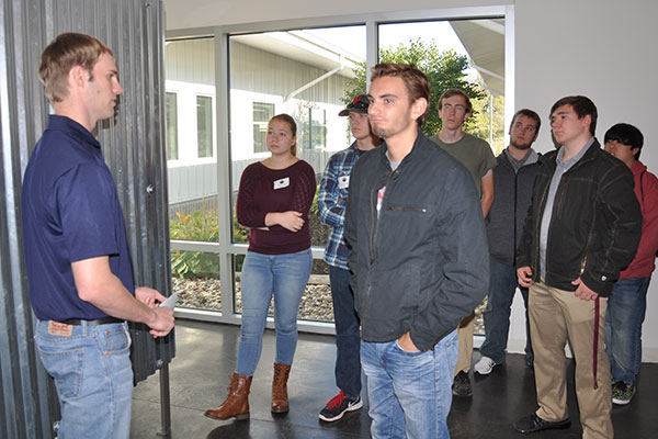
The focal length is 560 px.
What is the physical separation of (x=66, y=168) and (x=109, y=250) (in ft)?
0.90

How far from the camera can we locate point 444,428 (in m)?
2.07

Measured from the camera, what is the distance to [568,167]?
10.3 feet

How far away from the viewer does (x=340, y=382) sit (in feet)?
12.1

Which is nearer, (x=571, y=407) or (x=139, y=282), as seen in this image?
(x=139, y=282)

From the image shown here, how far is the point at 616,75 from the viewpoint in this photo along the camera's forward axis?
4504 mm

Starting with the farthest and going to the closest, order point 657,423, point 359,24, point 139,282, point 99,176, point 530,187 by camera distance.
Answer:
point 359,24, point 530,187, point 657,423, point 139,282, point 99,176

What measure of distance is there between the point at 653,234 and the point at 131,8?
12.1ft

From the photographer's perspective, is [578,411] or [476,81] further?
[476,81]

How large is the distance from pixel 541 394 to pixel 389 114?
7.37 feet

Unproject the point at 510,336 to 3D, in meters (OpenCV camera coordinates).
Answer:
(1.58, 1.02, 4.89)

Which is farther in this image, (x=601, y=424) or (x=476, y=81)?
(x=476, y=81)

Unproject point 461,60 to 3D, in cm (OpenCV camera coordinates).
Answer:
(118, -142, 501)

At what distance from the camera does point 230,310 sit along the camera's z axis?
229 inches

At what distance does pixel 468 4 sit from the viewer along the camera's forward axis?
4801 mm

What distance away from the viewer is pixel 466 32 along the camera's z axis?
16.3 ft

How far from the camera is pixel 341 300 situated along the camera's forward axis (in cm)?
351

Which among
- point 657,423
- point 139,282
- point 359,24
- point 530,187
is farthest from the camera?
point 359,24

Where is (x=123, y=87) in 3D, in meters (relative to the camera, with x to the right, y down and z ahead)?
(-1.02, -0.66, 2.79)

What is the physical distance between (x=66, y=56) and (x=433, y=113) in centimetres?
399

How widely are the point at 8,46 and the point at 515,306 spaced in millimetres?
4167

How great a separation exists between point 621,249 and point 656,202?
1.26 metres

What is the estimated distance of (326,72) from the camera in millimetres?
5488
